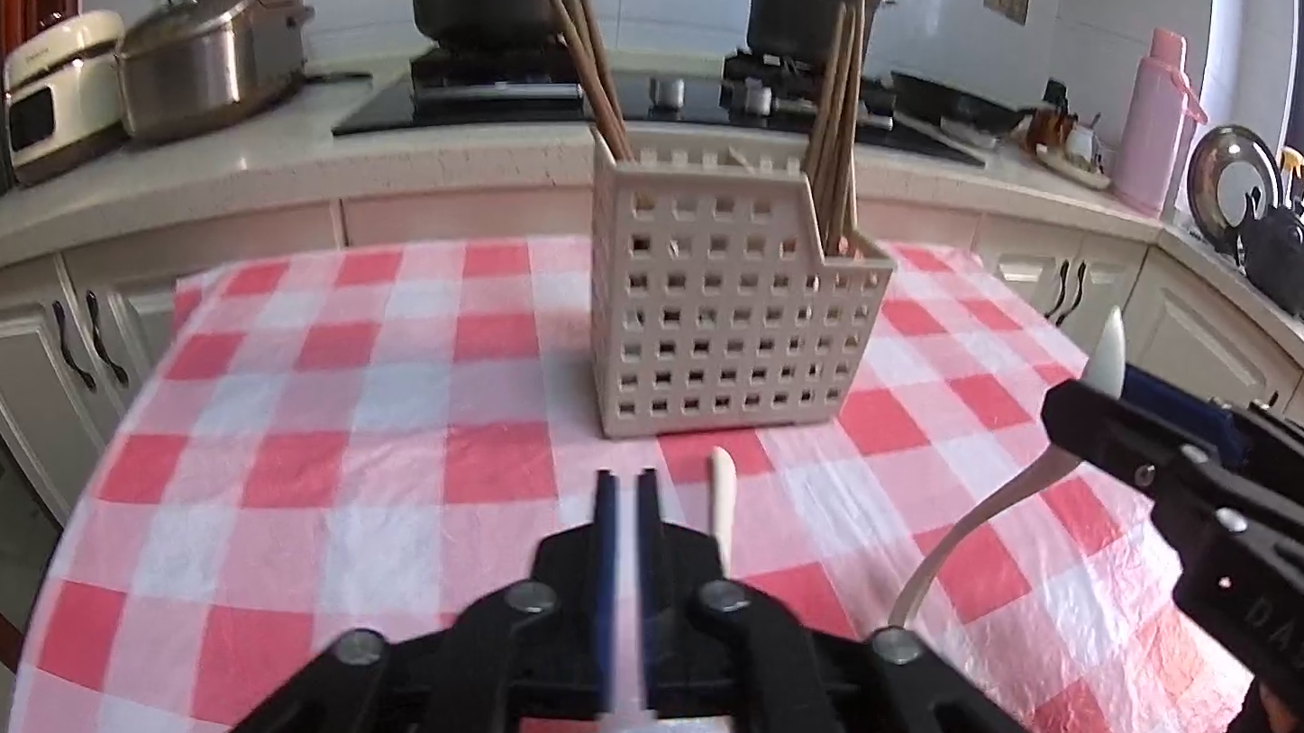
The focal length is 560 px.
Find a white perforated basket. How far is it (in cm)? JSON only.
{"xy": [726, 318], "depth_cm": 25.6}
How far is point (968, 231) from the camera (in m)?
0.60
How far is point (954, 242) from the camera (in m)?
0.60
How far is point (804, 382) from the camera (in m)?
0.29
